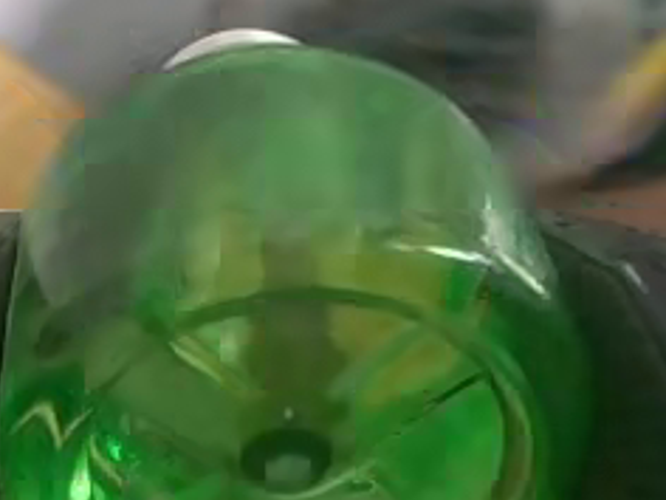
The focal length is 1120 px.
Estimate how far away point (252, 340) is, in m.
0.071
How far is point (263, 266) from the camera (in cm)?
6.9
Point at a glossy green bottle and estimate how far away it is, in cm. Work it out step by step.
Position in the image: (266, 348)
Opposite edges: (10, 311), (587, 381)
Apparent size = √((587 − 10)² + (381 − 311)²) = 581 px
Actual size ≈ 3.9 cm
Depth = focal length × actual size / apparent size = 1120 × 3.9 / 581 = 7.5 cm
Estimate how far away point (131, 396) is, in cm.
7.4
